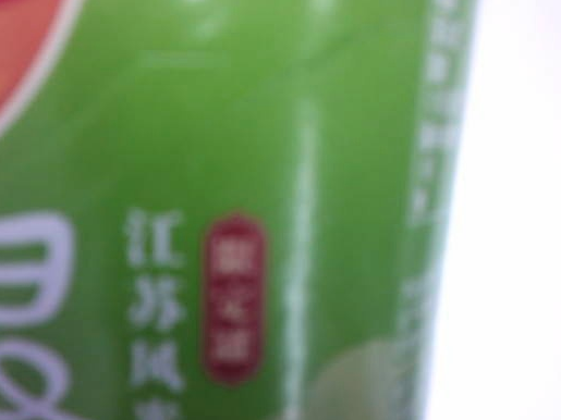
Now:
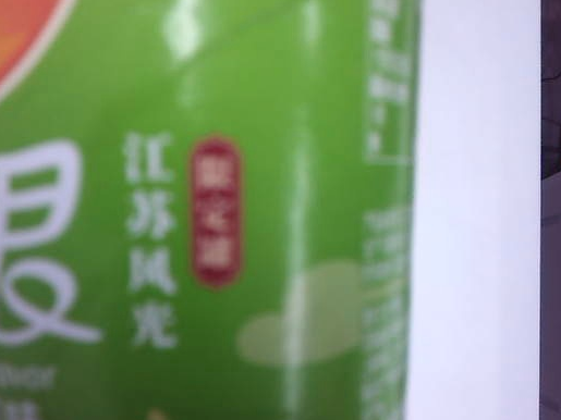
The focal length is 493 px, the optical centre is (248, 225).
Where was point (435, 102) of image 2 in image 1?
out of view
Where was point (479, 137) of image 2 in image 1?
out of view
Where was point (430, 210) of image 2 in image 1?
out of view
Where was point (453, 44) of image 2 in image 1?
out of view
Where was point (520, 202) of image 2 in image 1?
out of view
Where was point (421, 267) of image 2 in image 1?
out of view
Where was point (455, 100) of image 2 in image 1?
out of view
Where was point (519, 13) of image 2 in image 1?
out of view
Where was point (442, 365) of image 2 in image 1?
out of view
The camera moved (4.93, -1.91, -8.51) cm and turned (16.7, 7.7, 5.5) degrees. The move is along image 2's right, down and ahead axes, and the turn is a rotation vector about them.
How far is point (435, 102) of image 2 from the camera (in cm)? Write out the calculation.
In image 1: out of view, so can't triangulate
Depth by eye ≈ 30.7 cm
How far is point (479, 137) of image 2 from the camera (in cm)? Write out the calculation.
In image 1: out of view, so can't triangulate
Depth by eye ≈ 30.6 cm
